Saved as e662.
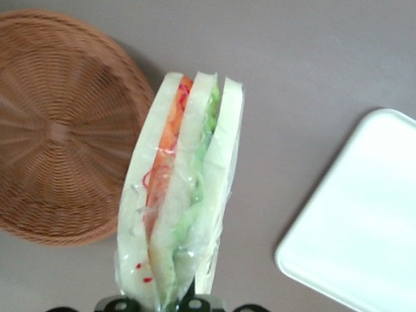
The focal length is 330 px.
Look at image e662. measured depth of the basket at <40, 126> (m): 0.44
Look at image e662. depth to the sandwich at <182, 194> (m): 0.14
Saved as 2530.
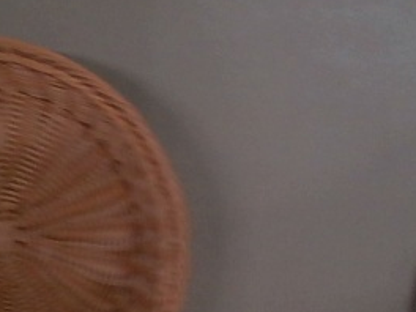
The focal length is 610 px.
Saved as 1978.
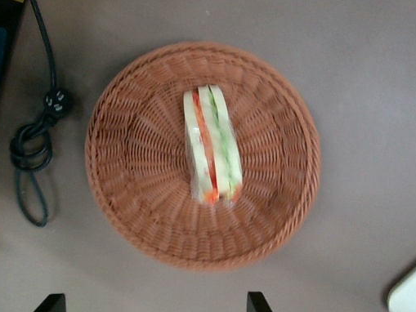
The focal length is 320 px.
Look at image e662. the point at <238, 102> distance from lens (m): 0.17
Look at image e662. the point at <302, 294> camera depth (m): 0.49
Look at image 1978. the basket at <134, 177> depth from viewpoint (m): 0.45
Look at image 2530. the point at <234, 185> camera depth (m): 0.48
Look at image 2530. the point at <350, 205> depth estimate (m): 0.49
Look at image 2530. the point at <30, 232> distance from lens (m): 0.47
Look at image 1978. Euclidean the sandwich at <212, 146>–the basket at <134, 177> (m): 0.16
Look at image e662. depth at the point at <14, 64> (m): 0.42
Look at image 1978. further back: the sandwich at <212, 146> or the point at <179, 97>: point at <179, 97>
